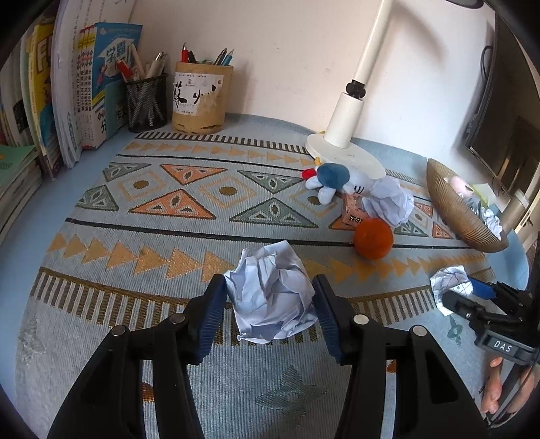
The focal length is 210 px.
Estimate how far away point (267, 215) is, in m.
0.201
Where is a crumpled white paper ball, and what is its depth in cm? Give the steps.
Location: (270, 287)
Endpoints: (231, 301), (311, 283)
Apparent size = sqrt((311 - 231)^2 + (301 - 283)^2) = 82 px
True size: about 4.3 cm
Depth = focal length * true size / apparent size = 210 * 4.3 / 82 = 11.0 cm
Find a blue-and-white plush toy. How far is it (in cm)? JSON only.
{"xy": [332, 179], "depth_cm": 22.1}
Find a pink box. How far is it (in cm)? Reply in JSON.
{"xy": [354, 213], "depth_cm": 20.9}
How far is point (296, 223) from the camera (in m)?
0.202
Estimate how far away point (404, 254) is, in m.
0.206
